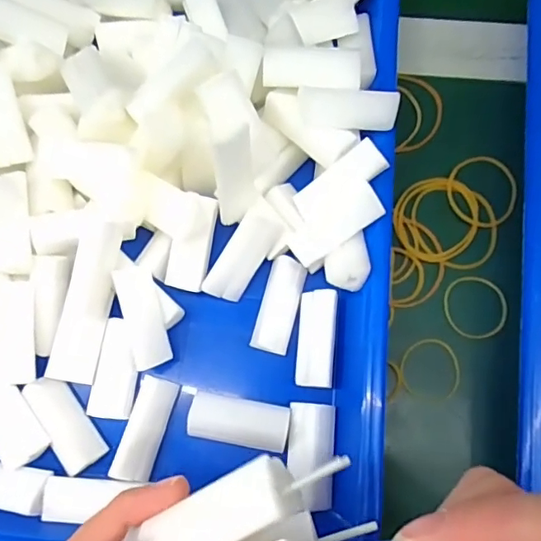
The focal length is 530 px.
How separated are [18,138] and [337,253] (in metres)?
0.161

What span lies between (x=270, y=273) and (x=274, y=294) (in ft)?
0.041

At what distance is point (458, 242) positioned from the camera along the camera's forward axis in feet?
0.919

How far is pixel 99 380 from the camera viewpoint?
248 mm

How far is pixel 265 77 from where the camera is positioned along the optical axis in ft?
0.798

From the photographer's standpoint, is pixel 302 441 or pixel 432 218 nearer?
pixel 302 441

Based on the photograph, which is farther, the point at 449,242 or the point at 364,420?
the point at 449,242

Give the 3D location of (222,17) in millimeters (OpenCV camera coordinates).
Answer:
(-25, -131, 275)

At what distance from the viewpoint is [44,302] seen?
241 mm

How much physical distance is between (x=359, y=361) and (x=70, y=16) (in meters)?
0.220

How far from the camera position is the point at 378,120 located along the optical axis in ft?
0.820

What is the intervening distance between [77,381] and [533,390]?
0.206 meters

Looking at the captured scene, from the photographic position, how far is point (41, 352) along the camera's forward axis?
0.241 meters

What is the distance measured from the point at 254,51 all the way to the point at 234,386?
0.158 meters

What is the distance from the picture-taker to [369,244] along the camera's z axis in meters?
0.244

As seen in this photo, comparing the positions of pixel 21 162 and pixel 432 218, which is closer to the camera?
pixel 21 162

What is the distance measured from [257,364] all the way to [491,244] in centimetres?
14.0

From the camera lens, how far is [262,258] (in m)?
0.255

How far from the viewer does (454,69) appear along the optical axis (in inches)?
12.17

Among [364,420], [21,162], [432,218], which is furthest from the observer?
[432,218]

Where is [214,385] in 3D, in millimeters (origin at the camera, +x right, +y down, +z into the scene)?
(-27, 56, 256)

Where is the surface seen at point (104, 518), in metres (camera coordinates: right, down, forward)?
(-0.053, 0.079, 0.168)

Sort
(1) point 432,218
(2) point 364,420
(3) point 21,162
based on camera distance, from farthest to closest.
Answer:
(1) point 432,218, (3) point 21,162, (2) point 364,420
